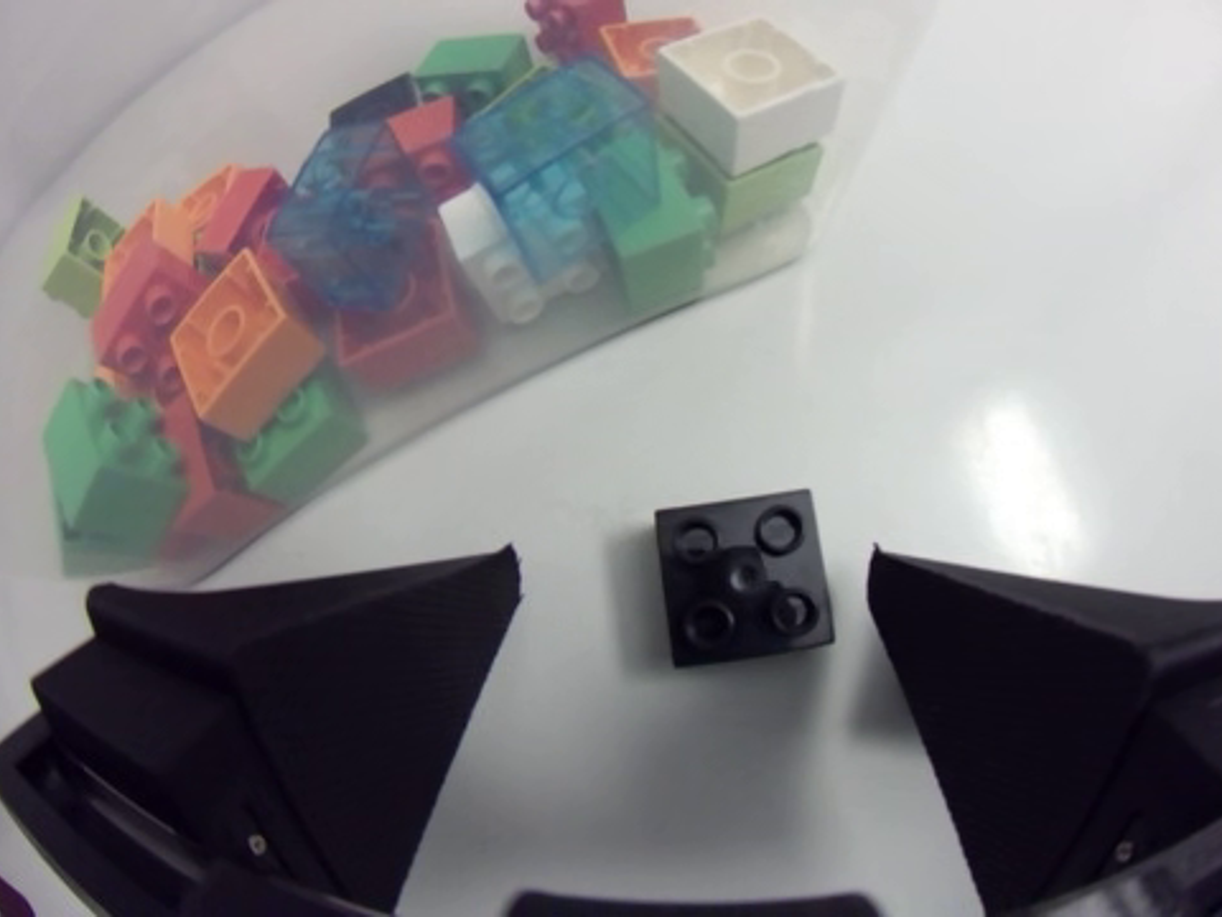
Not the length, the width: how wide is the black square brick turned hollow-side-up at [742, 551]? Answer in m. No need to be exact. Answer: 0.03 m
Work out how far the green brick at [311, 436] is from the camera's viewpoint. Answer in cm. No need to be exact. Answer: 10 cm
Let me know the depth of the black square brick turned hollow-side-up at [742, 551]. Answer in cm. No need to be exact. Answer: 11 cm
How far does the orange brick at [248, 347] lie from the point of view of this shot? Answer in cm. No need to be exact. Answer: 7 cm
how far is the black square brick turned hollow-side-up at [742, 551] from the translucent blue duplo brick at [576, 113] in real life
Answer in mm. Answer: 81 mm
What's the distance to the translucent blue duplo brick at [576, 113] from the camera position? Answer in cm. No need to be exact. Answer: 7 cm
